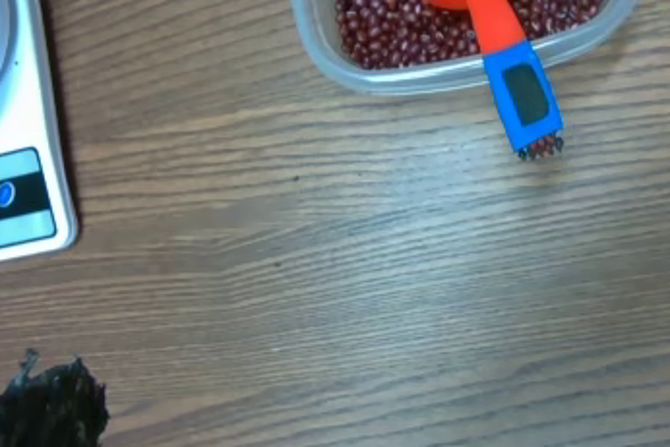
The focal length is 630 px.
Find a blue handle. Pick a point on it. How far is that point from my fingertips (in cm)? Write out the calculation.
Where the fingertips would meet: at (413, 402), depth: about 9.5 cm
Blue handle: at (521, 88), depth: about 26.0 cm
Forward = object depth - fingertip depth = 26.0 - 9.5 = 16.5 cm
Right of the fingertips: about 4.4 cm
Down from the fingertips: about -6.9 cm
Straight-line distance = sqrt(forward^2 + right^2 + down^2) = sqrt(16.5^2 + 4.4^2 + (-6.9)^2) = 18.4 cm
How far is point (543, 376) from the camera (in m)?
0.338
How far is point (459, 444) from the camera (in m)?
0.344
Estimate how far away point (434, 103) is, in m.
0.356
